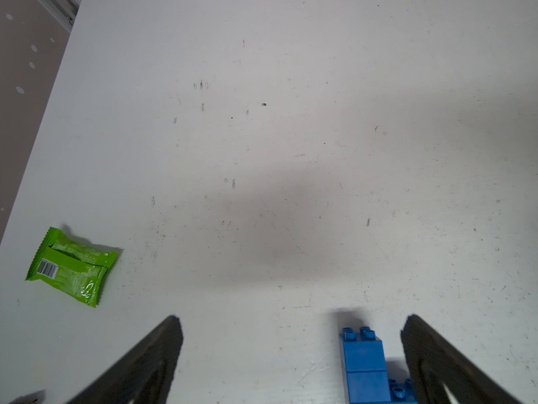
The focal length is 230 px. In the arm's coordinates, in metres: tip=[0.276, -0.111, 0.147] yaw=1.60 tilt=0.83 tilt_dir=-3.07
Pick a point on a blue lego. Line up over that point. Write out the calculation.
Blue lego: pixel (371, 388)
Going straight down, the gripper lands at: (297, 304)
Error right in the picture: about 0.055 m
Error up in the picture: about -0.053 m
Picture right, in the arm's axes = (cos(yaw), sin(yaw)) = (cos(1.60), sin(1.60)) = (-0.029, 1.000)
Picture up, in the arm's axes = (-sin(yaw), cos(yaw)) = (-1.000, -0.029)
Move = error right * picture right + error up * picture up = 0.055 * (-0.029, 1.000) + (-0.053) * (-1.000, -0.029) = (0.051, 0.057) m
Target = tip + move = (0.276, -0.111) + (0.051, 0.057) = (0.327, -0.054) m
Length of the move = sqrt(0.051^2 + 0.057^2) = 0.076 m
Lined up before the move (within 0.02 m)? 0.076 >= 0.02, so no
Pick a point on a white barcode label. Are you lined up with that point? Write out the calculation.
White barcode label: pixel (48, 268)
Going straight down, the gripper lands at: (297, 304)
Error right in the picture: about -0.261 m
Error up in the picture: about 0.035 m
Picture right, in the arm's axes = (cos(yaw), sin(yaw)) = (cos(1.60), sin(1.60)) = (-0.029, 1.000)
Picture up, in the arm's axes = (-sin(yaw), cos(yaw)) = (-1.000, -0.029)
Move = error right * picture right + error up * picture up = -0.261 * (-0.029, 1.000) + 0.035 * (-1.000, -0.029) = (-0.027, -0.262) m
Target = tip + move = (0.276, -0.111) + (-0.027, -0.262) = (0.249, -0.373) m
Length of the move = sqrt((-0.027)^2 + (-0.262)^2) = 0.263 m
Lined up (within 0.02 m)? 0.263 >= 0.02, so no
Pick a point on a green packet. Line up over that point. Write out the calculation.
Green packet: pixel (71, 265)
Going straight down, the gripper lands at: (297, 304)
Error right in the picture: about -0.237 m
Error up in the picture: about 0.037 m
Picture right, in the arm's axes = (cos(yaw), sin(yaw)) = (cos(1.60), sin(1.60)) = (-0.029, 1.000)
Picture up, in the arm's axes = (-sin(yaw), cos(yaw)) = (-1.000, -0.029)
Move = error right * picture right + error up * picture up = -0.237 * (-0.029, 1.000) + 0.037 * (-1.000, -0.029) = (-0.030, -0.238) m
Target = tip + move = (0.276, -0.111) + (-0.030, -0.238) = (0.246, -0.349) m
Length of the move = sqrt((-0.030)^2 + (-0.238)^2) = 0.240 m
Lined up before the move (within 0.02 m)? 0.240 >= 0.02, so no
